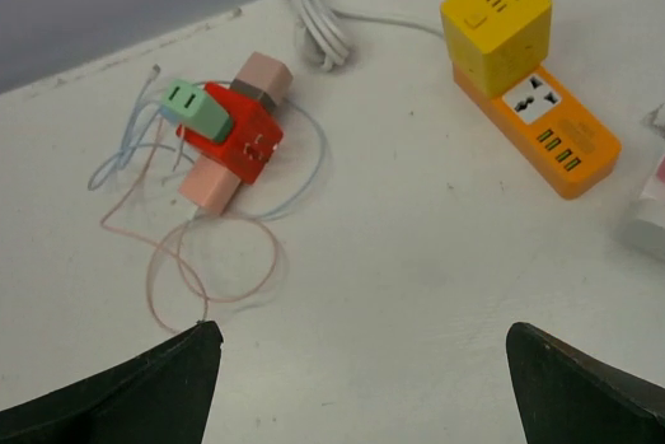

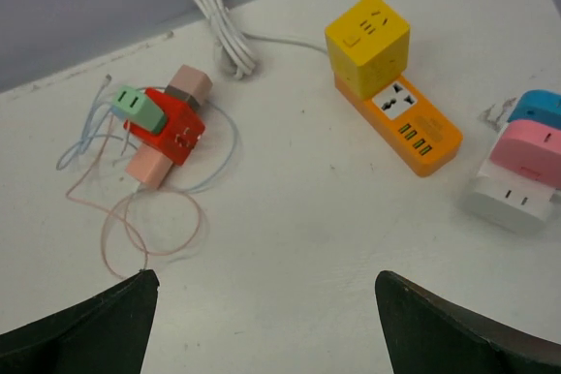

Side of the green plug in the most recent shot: left.
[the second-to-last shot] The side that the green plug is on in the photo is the left.
